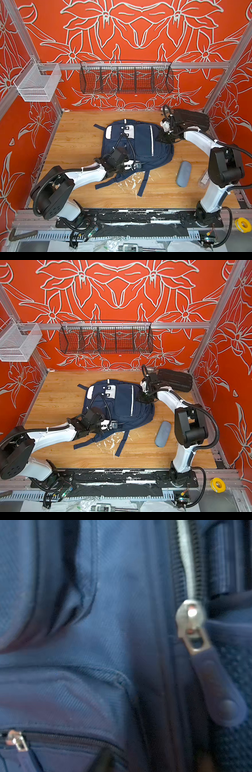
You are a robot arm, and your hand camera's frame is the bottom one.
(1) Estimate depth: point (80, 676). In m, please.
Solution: The camera is 0.093 meters from point (80, 676).
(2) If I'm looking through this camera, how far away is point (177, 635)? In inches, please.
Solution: Somewhere near 3.0 inches.
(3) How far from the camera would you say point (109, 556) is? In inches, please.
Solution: 3.2 inches from the camera.
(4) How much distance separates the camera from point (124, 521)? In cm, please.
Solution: I'd say 7.7 centimeters.
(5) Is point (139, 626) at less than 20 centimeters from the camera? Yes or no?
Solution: yes
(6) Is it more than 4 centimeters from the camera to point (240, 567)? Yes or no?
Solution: yes
